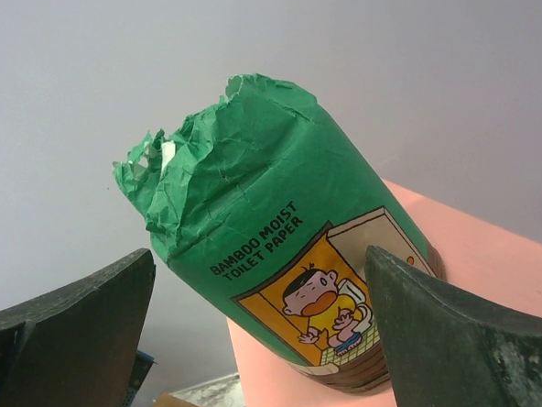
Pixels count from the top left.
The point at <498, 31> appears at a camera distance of 13 inches.
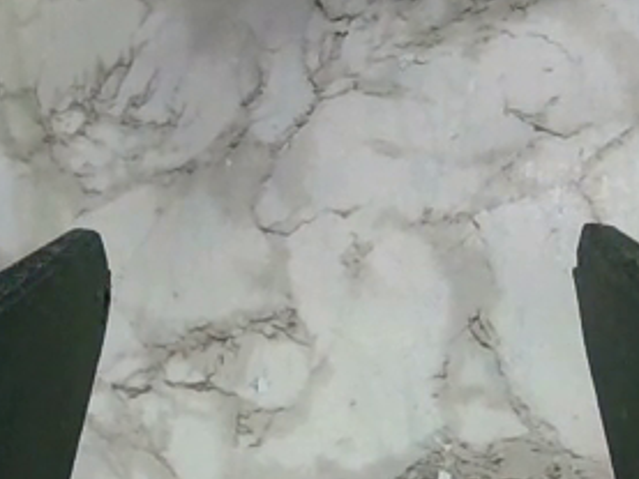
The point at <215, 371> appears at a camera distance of 15 inches.
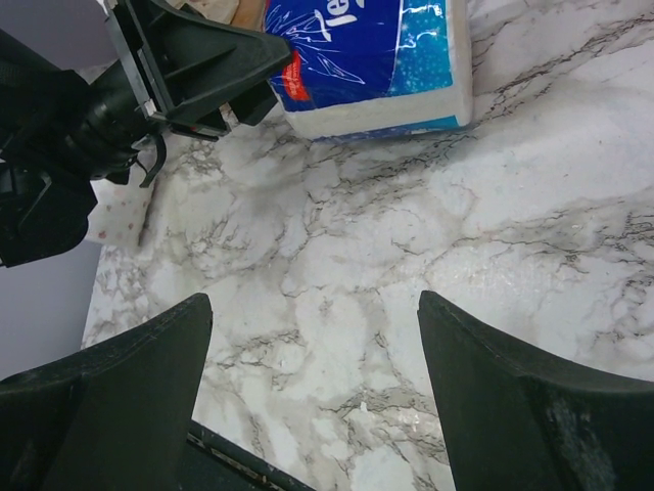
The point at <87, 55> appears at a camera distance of 28 inches.
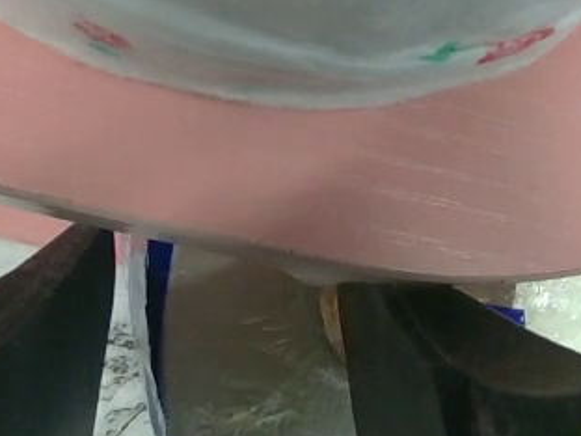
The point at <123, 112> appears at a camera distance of 3 inches.
